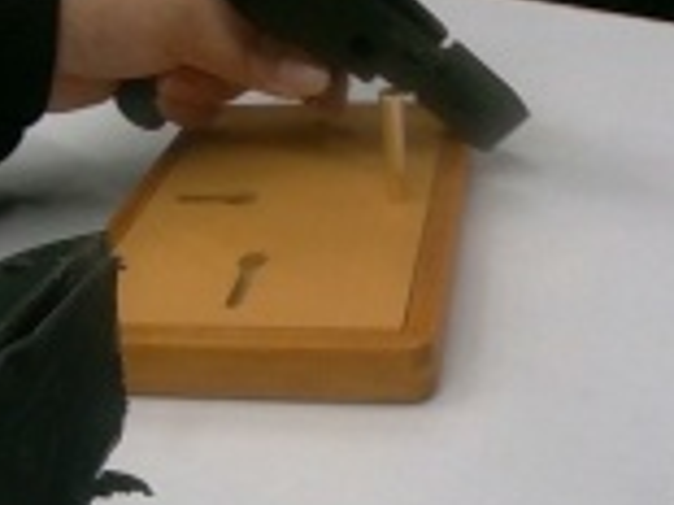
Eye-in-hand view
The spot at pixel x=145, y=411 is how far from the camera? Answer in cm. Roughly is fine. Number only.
28
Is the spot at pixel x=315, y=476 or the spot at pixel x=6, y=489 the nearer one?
spot at pixel x=6, y=489
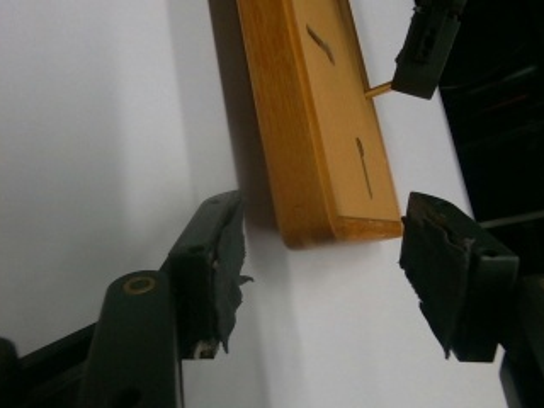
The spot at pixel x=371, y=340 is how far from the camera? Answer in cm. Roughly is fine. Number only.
20
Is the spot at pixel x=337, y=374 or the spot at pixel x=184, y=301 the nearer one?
spot at pixel x=184, y=301
